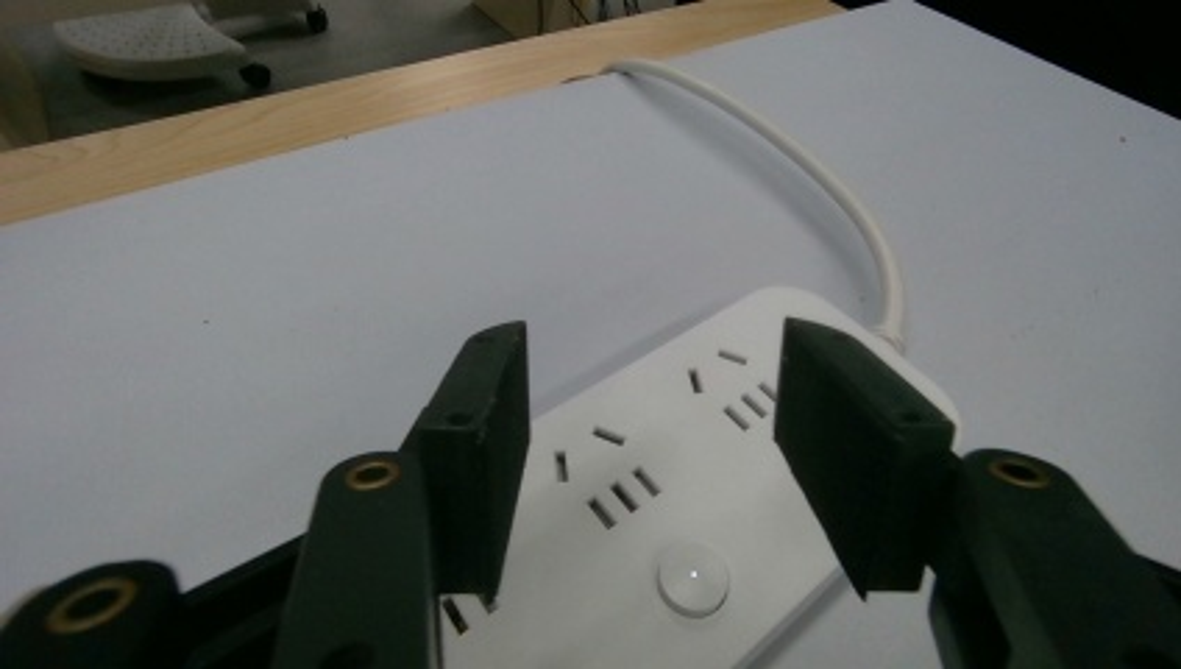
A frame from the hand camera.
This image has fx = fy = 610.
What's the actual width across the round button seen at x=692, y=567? 14 mm
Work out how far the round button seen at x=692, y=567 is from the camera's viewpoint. 122 mm
